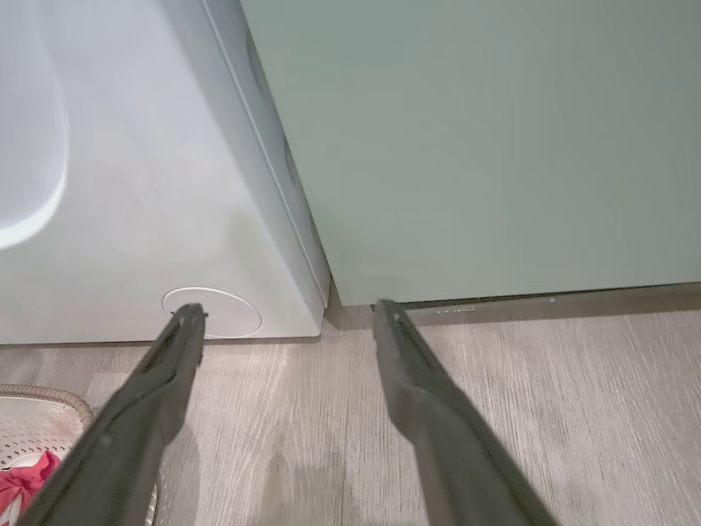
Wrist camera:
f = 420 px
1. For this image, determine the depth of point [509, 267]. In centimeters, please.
37.6
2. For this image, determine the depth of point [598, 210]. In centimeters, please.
31.9
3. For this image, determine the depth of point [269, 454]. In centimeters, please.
43.3
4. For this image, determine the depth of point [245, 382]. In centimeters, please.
48.9
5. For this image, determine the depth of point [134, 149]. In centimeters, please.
26.1
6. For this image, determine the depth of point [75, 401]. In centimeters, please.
34.2
